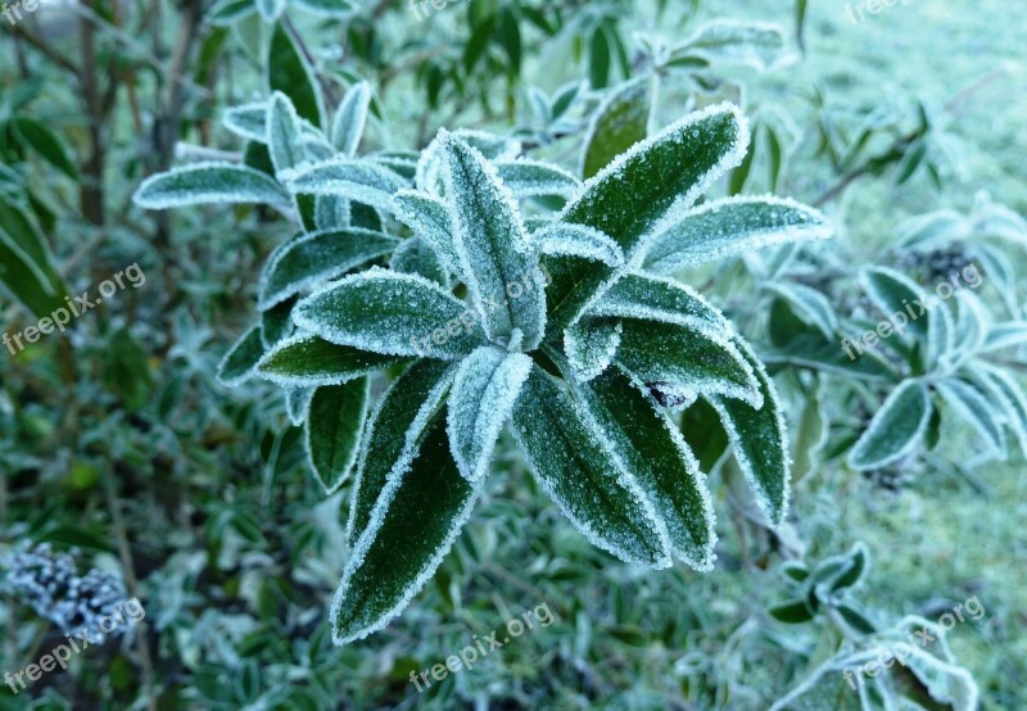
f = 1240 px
How much jaw opening does the frosted leaf at pixel column 402, row 539 require (inches)? Return JSON.
=> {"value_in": 0.7}
Depth reading at the frosted leaf at pixel column 402, row 539 (inches)? Return JSON.
=> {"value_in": 11.9}
How far is the rosette of leaves at pixel column 542, row 363 from where the picture was taken (inches)? Return JSON.
=> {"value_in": 12.5}
will need to grip the rosette of leaves at pixel column 542, row 363, how wide is it
Measure in inches. Return JSON.
=> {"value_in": 5.1}
